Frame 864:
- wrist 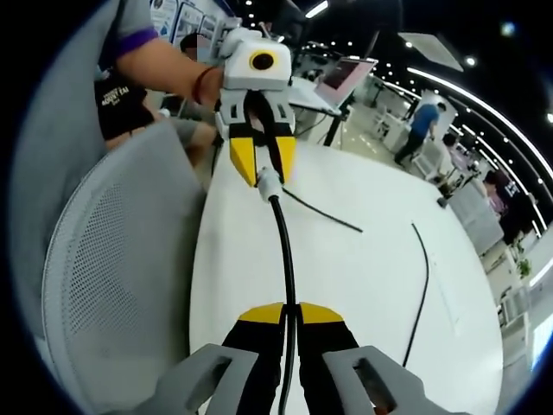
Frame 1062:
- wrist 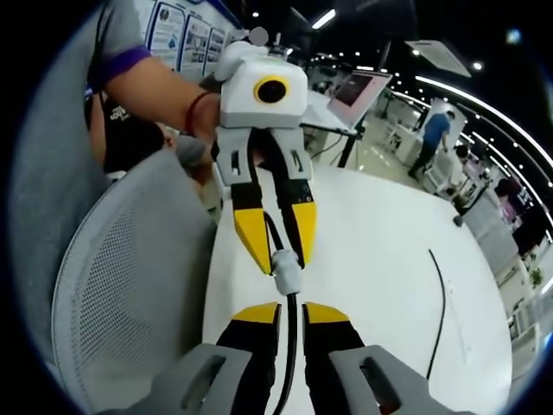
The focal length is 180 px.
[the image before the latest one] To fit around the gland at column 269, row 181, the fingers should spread 1.9 cm.
